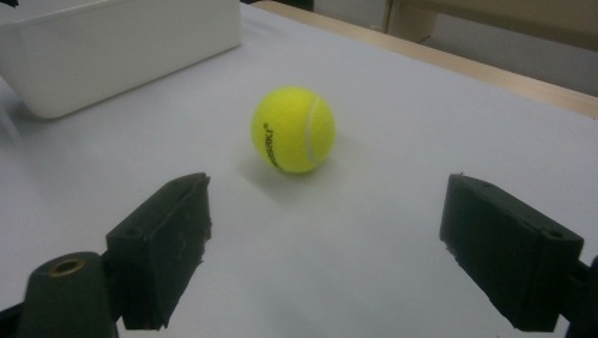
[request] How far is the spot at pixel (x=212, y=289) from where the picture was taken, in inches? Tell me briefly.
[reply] Roughly 7.6 inches from the viewpoint.
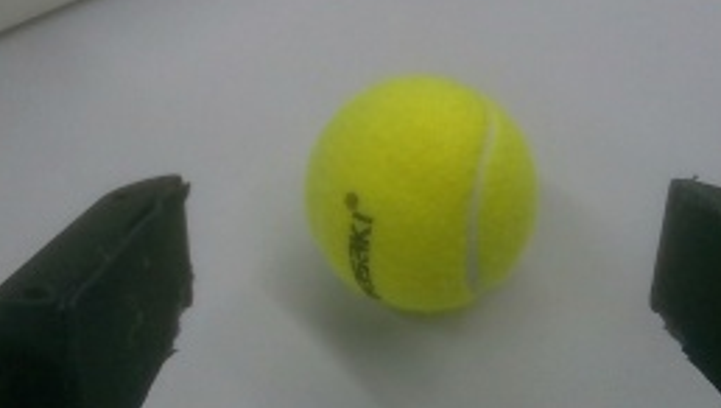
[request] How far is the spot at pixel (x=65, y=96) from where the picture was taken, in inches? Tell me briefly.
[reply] Roughly 10.2 inches from the viewpoint.
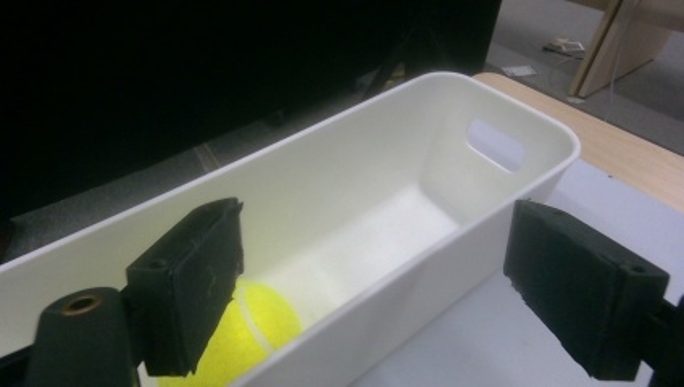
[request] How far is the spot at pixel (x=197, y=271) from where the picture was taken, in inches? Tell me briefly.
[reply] Roughly 2.7 inches from the viewpoint.
